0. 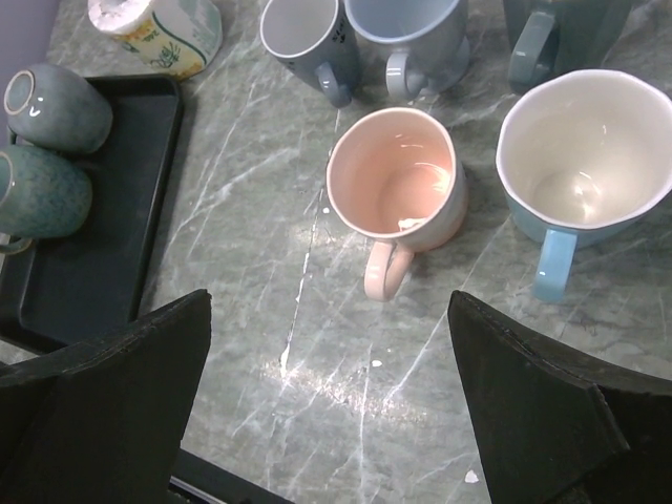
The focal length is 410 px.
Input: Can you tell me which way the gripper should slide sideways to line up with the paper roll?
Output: Left.
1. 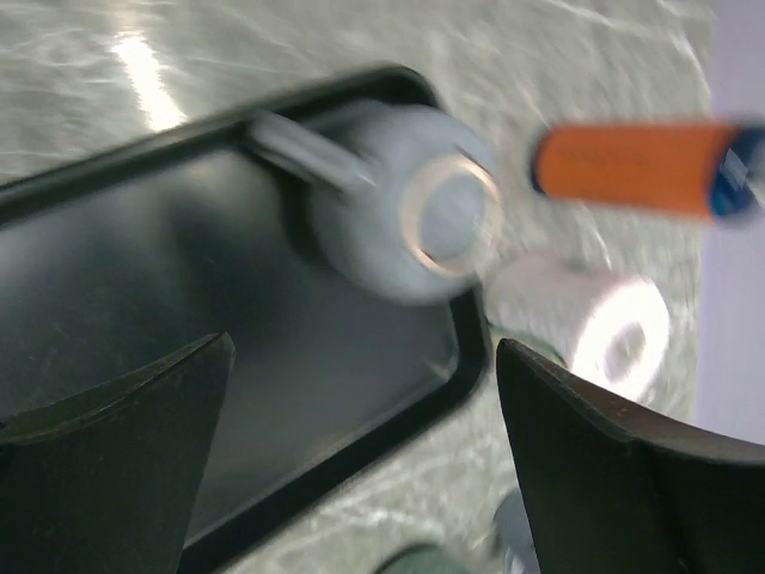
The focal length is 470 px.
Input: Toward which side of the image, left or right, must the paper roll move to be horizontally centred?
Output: Left.
